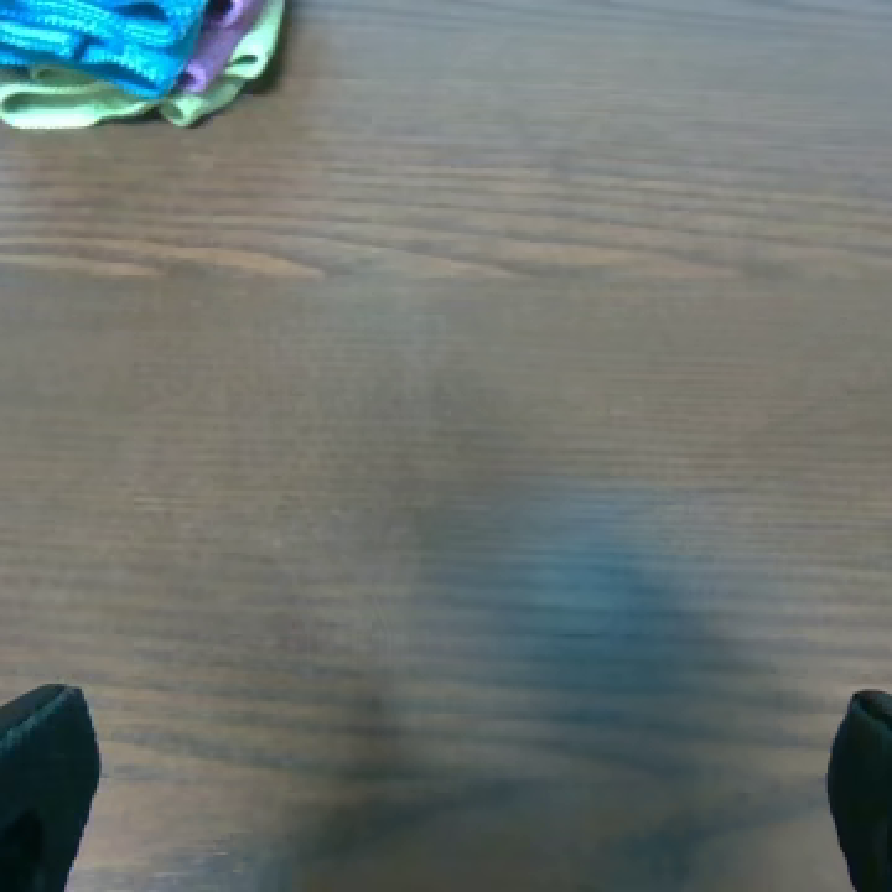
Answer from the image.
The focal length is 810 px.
(1) left or right for the lime-green cloth at (x=45, y=97)
Reply in plain English.
Solution: In the photo, the lime-green cloth at (x=45, y=97) is found to the left of the gripper.
(2) For the gripper to line up with the purple cloth at (x=216, y=50), what vertical move in the tool frame is needed? Reply in plain English.
Solution: For the arm to point straight at the purple cloth at (x=216, y=50), its up/down shift in the gripper's own frame is 2.9 in up.
(3) L/R offset to the purple cloth at (x=216, y=50) from the tips? Reply in plain English.
Solution: The lateral offset of the purple cloth at (x=216, y=50) from the gripper fingertips is 4.1 in to the left.
(4) Is the lime-green cloth at (x=45, y=97) higher or lower than the gripper's aim point in the wrist camera, and by what distance? Reply in plain English.
Solution: In the end effector frame, the vertical misalignment between the approach axis and the lime-green cloth at (x=45, y=97) is 2.2 in up.
(5) Where along the depth axis is the purple cloth at (x=216, y=50), counting from the camera? Reply in plain English.
Solution: The distance from the camera to the purple cloth at (x=216, y=50) is 13.8 in.
